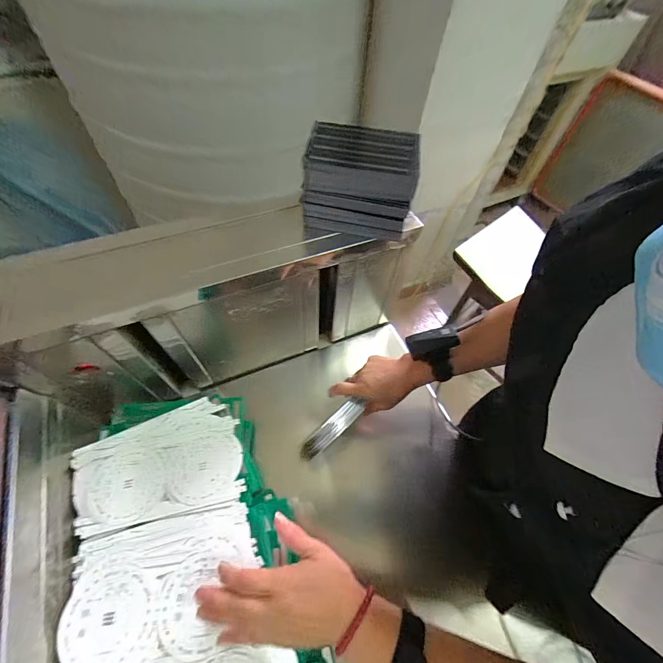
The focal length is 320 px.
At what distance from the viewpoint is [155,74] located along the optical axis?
762 millimetres

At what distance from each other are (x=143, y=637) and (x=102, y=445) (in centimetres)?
25.1

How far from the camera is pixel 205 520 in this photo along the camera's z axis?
16.78 inches

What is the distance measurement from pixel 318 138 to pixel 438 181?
740 millimetres

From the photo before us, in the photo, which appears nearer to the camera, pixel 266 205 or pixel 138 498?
pixel 138 498

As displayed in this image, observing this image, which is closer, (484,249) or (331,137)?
(331,137)

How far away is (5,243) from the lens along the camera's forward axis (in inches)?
50.67

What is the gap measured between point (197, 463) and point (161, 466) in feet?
0.169

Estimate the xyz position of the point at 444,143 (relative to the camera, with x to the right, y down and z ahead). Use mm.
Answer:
(322, -538, 923)

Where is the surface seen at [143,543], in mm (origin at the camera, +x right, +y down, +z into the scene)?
(-234, 264, 402)

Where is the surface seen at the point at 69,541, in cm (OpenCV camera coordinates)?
(-33.9, 27.2, 41.8)

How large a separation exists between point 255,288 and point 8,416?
0.341m

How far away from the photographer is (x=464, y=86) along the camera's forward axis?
2.557ft

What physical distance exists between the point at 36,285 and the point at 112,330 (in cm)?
11.7

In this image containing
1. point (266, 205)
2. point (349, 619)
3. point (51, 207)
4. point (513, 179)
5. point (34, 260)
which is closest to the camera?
point (349, 619)

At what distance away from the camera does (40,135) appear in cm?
111.8

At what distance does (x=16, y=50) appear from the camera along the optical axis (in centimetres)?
115.0

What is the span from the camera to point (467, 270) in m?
1.143

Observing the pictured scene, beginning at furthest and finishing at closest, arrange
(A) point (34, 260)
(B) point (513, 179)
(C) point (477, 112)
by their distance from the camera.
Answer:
1. (B) point (513, 179)
2. (C) point (477, 112)
3. (A) point (34, 260)

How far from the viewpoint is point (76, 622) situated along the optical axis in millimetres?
354

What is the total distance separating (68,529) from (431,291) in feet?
5.082

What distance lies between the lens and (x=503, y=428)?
52.2cm

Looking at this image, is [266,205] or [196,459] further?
[266,205]
